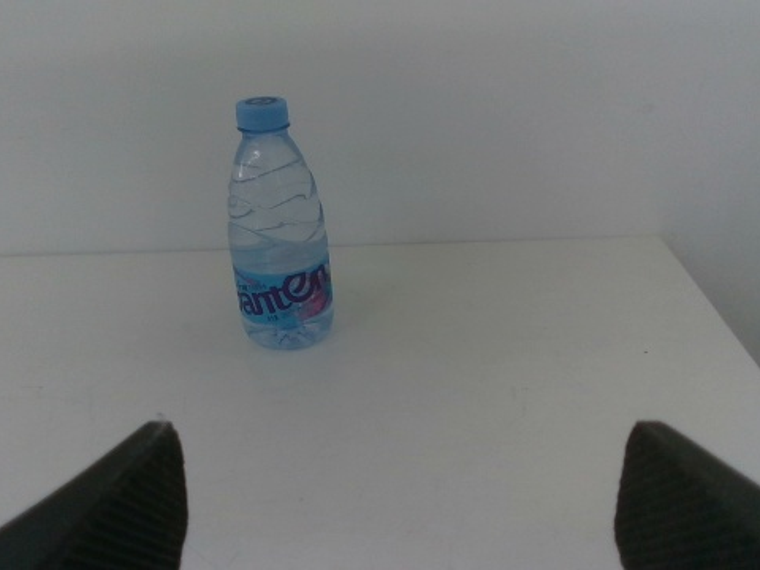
After a 70 centimetres push forward along its pointing axis, is the end effector still shy of the bottle near <277, 238>? Reply YES or NO.
Answer:
NO
Does reaching the bottle near <277, 238> mean moving the hand left or right?
Answer:
left
